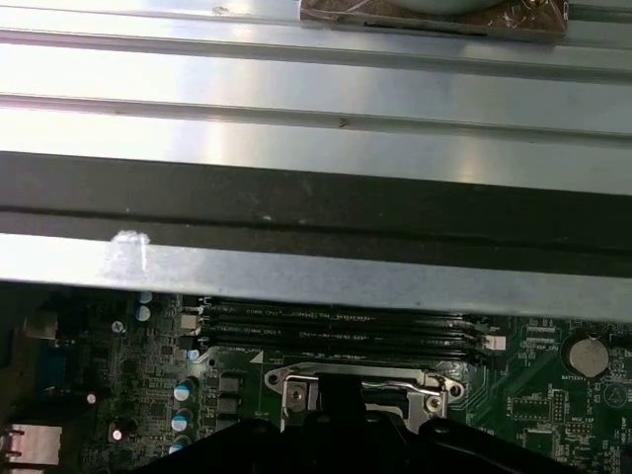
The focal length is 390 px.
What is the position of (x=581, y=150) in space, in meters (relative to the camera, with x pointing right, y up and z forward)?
(0.162, 0.055, 0.235)

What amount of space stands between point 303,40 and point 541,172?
16.4cm

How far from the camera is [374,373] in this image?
19.9 centimetres

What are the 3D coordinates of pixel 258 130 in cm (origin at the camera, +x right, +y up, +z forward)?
(-3.3, 6.7, 23.6)

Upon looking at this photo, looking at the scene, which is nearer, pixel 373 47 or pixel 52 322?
pixel 52 322

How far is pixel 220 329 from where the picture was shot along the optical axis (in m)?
0.20

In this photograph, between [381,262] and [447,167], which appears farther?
[447,167]

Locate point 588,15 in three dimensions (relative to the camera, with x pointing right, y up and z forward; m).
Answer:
(0.169, 0.140, 0.240)

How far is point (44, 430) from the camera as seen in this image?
0.560 feet

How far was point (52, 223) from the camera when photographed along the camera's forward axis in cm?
5.6

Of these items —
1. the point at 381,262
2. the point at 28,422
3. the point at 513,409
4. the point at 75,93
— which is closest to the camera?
the point at 381,262

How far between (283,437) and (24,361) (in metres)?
0.15

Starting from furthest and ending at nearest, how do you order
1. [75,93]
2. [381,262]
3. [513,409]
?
[75,93] > [513,409] > [381,262]

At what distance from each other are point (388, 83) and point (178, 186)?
0.21 meters

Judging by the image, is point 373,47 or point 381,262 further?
point 373,47

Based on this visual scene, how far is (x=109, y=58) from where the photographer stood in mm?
234

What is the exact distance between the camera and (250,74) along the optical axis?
9.27 inches

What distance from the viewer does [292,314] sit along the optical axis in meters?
0.20

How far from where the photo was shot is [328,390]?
0.13 metres

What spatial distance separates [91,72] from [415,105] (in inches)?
7.73

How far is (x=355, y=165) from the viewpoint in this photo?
0.23 m

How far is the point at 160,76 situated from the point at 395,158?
0.15 m

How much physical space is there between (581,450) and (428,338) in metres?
0.10
